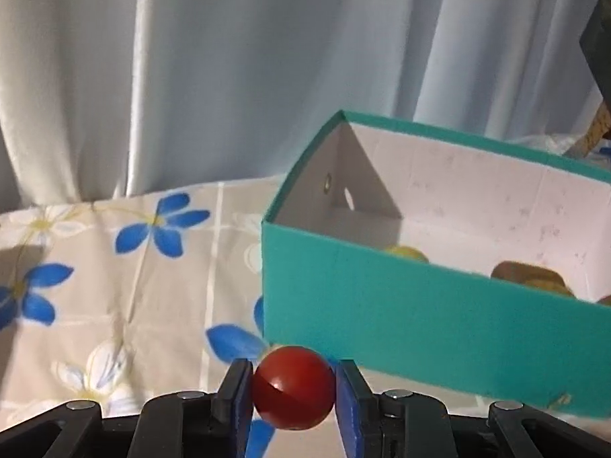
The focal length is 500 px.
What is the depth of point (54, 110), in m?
0.44
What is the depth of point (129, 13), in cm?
40.9
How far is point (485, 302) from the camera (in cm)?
28.8
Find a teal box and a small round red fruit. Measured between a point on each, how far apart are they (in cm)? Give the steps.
Teal box: at (373, 183), depth ≈ 50.0 cm
Small round red fruit: at (294, 378), depth ≈ 13.0 cm
Offset in the image plane ≈ 13.1 cm
Depth offset = 50.0 - 13.0 = 37.0 cm
Straight-line distance = sqrt(offset in the image plane^2 + depth offset^2) = sqrt(13.1^2 + 37.0^2) = 39.3 cm
